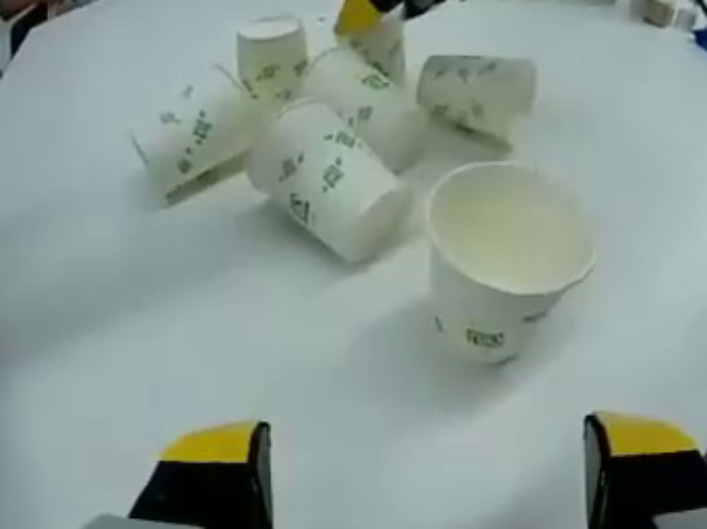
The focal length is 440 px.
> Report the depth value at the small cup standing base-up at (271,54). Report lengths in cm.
29.9 cm from the camera.
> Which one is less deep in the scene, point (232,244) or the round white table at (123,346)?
The round white table at (123,346) is the nearer one.
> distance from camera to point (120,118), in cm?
38.7 cm, roughly.
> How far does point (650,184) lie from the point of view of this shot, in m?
0.296 m or so.
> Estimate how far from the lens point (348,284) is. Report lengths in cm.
About 25.2 cm.
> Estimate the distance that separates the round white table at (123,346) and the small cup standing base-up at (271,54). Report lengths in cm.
About 22.8 cm.
